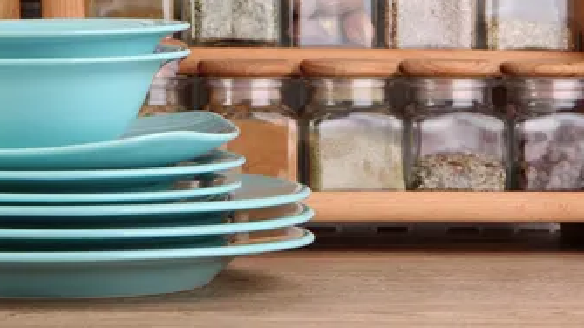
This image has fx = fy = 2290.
Of the stacked dish seen at (35, 171) and the wooden jar lid seen at (349, 68), the lower depth value goes to the stacked dish.
The camera is separated from the turquoise bowl seen at (25, 96) by 1.08 meters.
The camera is separated from the spot at pixel (194, 6) by 1.38 meters.
By my estimate, the spot at pixel (351, 170) is 1.33 meters from the camera.
The range from the camera to the large turquoise plate seen at (33, 267) is 1.08 meters.
From the viewpoint of this photo, the spot at pixel (255, 103) is 1.34 meters away.
In camera coordinates, the spot at pixel (70, 96) has a depth of 1.09 meters.
